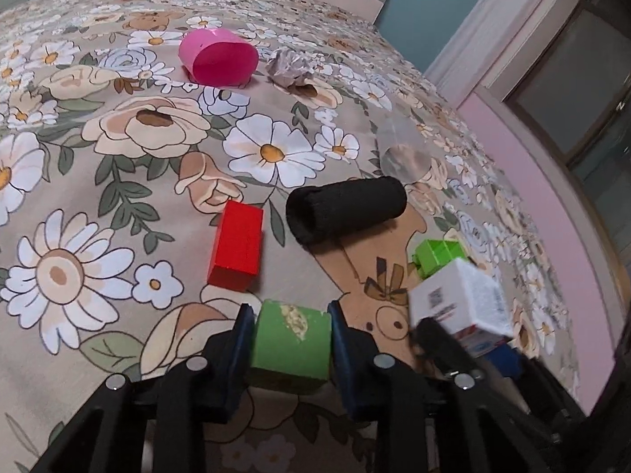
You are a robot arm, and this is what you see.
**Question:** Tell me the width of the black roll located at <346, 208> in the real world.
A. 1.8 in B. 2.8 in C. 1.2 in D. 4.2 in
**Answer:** C.

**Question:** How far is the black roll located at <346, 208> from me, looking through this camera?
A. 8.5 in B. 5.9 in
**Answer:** B.

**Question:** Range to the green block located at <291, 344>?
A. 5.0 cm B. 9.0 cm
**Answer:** B.

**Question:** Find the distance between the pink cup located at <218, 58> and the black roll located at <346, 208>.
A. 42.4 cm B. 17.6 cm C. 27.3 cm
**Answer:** B.

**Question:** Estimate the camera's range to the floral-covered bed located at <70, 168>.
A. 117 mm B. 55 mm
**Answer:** A.

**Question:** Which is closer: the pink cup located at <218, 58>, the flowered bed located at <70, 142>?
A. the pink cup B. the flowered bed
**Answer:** B.

